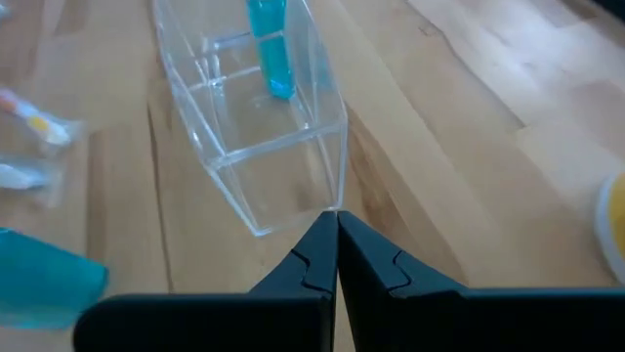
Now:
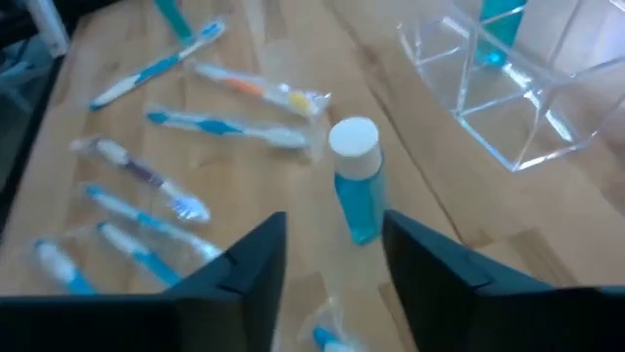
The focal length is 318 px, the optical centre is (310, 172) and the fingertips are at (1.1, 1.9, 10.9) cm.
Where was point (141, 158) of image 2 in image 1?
out of view
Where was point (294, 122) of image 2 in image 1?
[33, 153]
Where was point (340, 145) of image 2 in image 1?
out of view
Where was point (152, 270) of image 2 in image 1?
out of view
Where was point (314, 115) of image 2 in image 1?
[60, 147]
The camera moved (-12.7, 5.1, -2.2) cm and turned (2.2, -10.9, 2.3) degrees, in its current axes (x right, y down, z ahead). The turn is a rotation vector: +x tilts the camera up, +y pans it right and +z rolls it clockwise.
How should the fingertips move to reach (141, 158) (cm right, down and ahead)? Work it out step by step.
Match in image 1: out of view, so can't triangulate
Estimated depth ≈ 29.9 cm
Right of the camera ≈ -16.1 cm
Down from the camera ≈ -1.3 cm
Offset = (right, down, depth) − fingertips = (-16.1, -1.3, 29.9) − (1.1, 1.9, 10.9) = (-17.2, -3.2, 19.0) cm
Would the fingertips close on that exact spot? no
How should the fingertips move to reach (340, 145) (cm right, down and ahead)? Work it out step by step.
Match in image 1: out of view, so can't triangulate
Estimated depth ≈ 13.9 cm
Right of the camera = (x − centre x) × depth / focal length = (340 − 310) × 13.9 / 318 = 1.3 cm
Down from the camera = (y − centre y) × depth / focal length = (145 − 172) × 13.9 / 318 = -1.2 cm
Offset = (right, down, depth) − fingertips = (1.3, -1.2, 13.9) − (1.1, 1.9, 10.9) = (0.2, -3.1, 3.0) cm
Would the fingertips close on that exact spot? no
